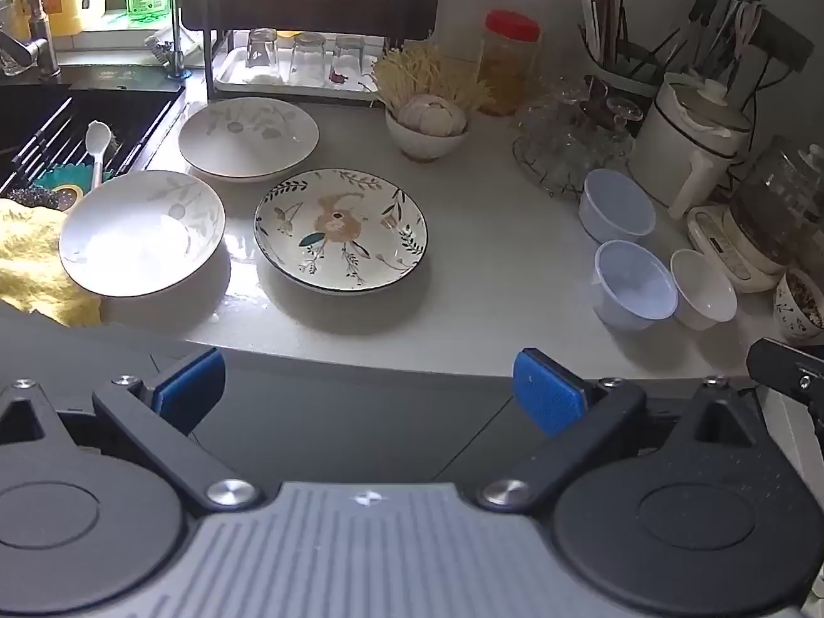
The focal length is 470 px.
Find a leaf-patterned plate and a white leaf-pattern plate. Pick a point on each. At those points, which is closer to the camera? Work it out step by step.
Leaf-patterned plate: at (338, 231), depth ≈ 51.4 cm
White leaf-pattern plate: at (244, 138), depth ≈ 61.8 cm
Depths: 51.4 < 61.8
Closer: leaf-patterned plate
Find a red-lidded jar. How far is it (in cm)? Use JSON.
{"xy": [508, 56], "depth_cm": 69.5}
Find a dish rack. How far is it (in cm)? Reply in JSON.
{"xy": [258, 2], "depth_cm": 63.8}
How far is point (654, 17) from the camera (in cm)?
68.3
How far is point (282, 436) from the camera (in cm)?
60.2
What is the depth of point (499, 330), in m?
0.46
